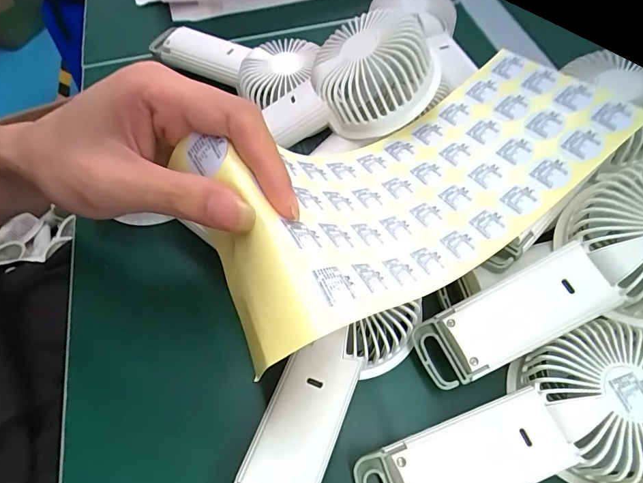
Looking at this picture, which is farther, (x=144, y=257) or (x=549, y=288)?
(x=144, y=257)

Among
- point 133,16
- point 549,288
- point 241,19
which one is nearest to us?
point 549,288

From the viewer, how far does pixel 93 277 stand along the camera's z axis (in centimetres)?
28.2

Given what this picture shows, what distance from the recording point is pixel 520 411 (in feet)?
0.639

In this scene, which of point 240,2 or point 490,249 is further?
point 240,2

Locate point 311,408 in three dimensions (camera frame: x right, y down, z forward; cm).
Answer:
(-0.5, 8.8, 20.3)

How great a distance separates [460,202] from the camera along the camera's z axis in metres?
0.239

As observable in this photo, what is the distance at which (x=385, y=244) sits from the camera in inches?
7.99

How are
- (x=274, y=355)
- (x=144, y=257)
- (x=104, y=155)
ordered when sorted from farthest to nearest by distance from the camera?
1. (x=144, y=257)
2. (x=104, y=155)
3. (x=274, y=355)

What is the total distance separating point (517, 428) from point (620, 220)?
117 millimetres

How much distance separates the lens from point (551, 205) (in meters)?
0.223

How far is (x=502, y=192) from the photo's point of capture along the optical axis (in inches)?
9.25

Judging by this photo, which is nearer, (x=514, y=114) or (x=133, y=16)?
(x=514, y=114)

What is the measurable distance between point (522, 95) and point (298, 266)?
207mm

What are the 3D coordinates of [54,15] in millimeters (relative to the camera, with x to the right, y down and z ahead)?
(-645, -546, 980)

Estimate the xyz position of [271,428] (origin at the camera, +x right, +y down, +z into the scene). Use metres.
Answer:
(-0.026, 0.097, 0.201)

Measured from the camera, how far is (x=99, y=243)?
292 mm

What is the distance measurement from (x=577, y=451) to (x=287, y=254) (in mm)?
171

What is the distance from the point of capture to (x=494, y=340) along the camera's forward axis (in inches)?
8.08

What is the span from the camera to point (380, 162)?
0.259 m

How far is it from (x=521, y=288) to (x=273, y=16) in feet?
1.219

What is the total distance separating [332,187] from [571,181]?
138mm

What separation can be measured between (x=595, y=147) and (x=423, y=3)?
20.5cm
